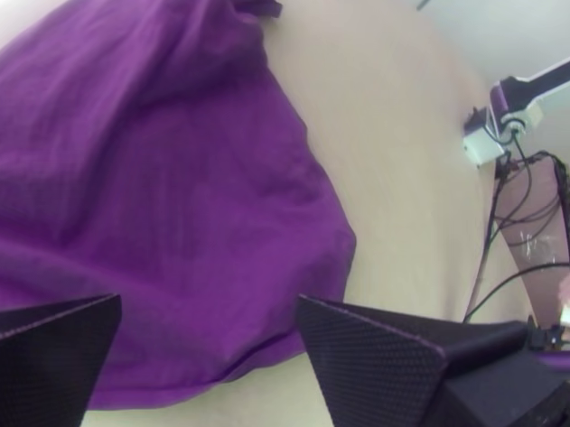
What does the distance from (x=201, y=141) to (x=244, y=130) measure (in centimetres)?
3.9

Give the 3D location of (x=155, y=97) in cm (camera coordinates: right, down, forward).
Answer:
(-9.8, -9.4, 22.1)

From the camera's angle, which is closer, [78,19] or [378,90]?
[78,19]

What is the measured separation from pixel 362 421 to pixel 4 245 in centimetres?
23.5

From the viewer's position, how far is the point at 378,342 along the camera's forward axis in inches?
2.70

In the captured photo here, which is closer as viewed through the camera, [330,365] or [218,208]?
[330,365]

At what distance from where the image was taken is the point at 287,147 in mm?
269

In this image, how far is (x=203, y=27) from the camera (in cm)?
22.4

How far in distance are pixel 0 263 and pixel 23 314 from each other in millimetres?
167

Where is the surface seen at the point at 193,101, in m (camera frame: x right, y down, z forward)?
(-0.073, -0.095, 0.242)

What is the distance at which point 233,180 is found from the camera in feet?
0.808

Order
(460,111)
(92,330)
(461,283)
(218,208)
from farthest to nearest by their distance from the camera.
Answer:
(460,111), (461,283), (218,208), (92,330)

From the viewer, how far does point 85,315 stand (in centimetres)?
7.0

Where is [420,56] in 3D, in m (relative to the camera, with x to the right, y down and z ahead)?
(0.258, -0.272, 0.470)

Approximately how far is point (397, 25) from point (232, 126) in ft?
1.418

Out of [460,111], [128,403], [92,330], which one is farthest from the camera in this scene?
[460,111]

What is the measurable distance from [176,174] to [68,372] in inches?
7.20

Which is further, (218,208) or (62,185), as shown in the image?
(218,208)

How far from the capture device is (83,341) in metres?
0.069

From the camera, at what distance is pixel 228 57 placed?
24.6cm

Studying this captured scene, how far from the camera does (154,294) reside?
19.9 cm

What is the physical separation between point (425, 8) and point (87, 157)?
2.589ft

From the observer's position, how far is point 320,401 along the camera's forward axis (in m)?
0.248
